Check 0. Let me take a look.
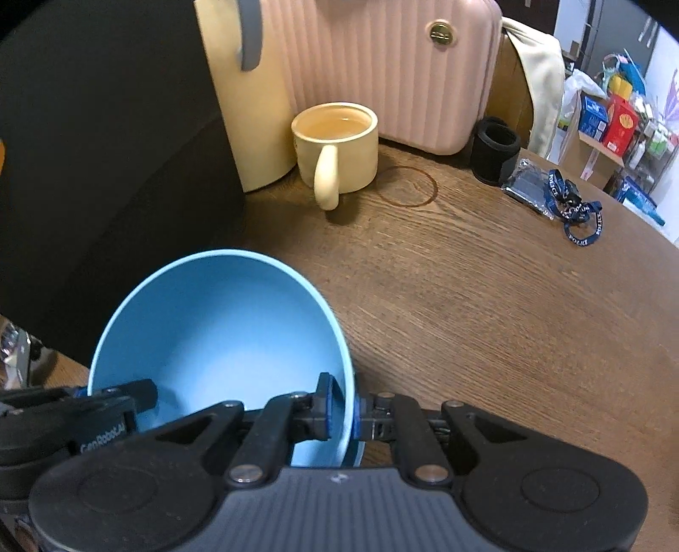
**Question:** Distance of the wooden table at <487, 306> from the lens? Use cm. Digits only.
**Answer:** 27.4

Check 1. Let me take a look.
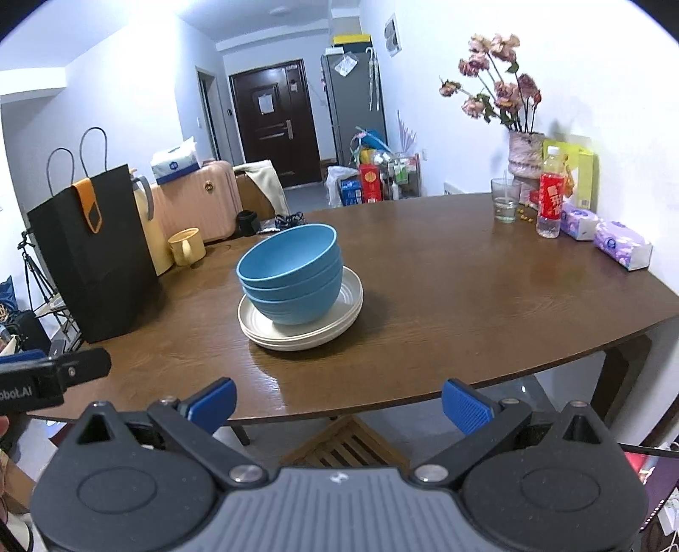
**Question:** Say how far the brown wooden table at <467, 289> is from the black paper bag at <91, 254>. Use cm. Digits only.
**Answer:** 69.9

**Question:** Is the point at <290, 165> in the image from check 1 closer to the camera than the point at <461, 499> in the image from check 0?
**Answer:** no

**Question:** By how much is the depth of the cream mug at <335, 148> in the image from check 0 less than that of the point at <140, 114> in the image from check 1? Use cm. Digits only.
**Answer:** 187.6

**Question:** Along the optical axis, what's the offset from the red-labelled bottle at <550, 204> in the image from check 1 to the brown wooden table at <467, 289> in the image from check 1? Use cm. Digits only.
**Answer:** -8.2

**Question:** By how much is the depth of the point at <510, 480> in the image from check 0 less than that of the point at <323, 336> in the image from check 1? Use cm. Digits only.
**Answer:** 36.7

